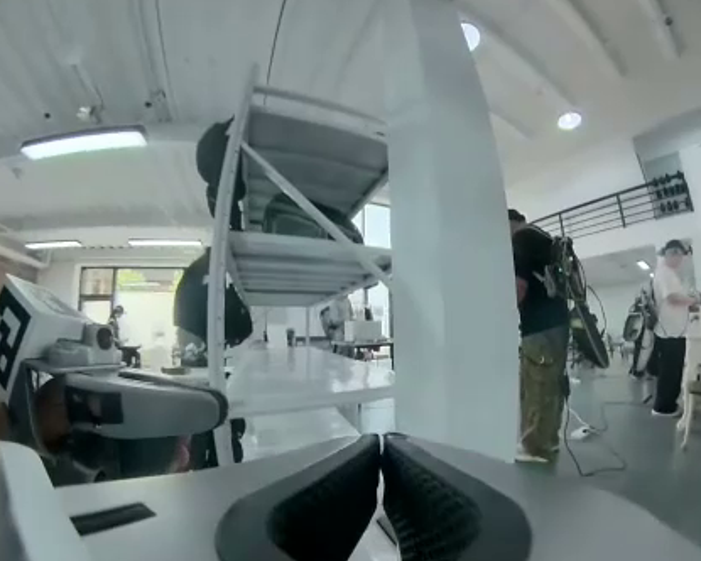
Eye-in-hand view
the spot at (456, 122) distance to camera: 58.3 cm
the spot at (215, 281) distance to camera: 56.5 cm
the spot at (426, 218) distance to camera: 55.1 cm
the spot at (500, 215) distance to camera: 58.5 cm
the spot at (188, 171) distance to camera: 256.8 cm
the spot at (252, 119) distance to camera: 73.0 cm
